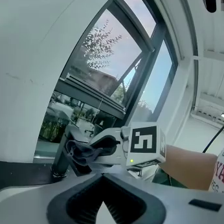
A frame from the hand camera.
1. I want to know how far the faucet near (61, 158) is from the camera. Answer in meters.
About 0.266 meters.
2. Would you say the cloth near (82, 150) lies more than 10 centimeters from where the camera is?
Yes
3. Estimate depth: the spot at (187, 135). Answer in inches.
Depth: 136.6 inches.
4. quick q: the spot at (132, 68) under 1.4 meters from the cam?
Yes
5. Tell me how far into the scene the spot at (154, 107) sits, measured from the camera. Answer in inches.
66.7 inches, roughly.
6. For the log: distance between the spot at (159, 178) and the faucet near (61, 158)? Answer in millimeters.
1578 millimeters or so.
